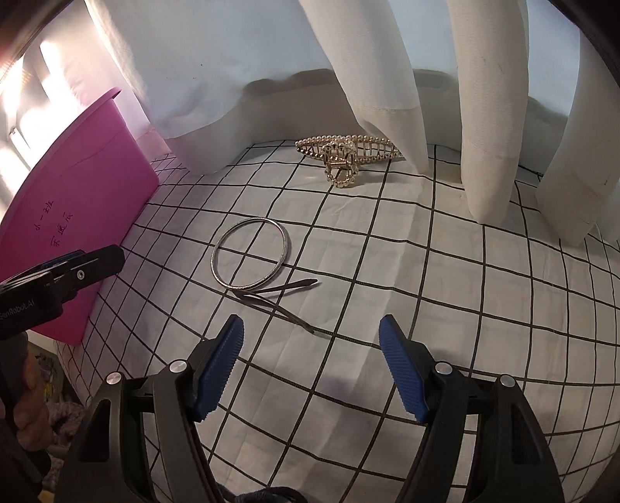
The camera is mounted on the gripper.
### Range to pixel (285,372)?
about 14.1 cm

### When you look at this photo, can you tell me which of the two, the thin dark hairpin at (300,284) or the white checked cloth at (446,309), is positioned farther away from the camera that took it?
the thin dark hairpin

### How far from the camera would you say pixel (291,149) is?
about 26.3 cm

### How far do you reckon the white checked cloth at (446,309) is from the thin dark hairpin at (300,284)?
about 10.2 cm

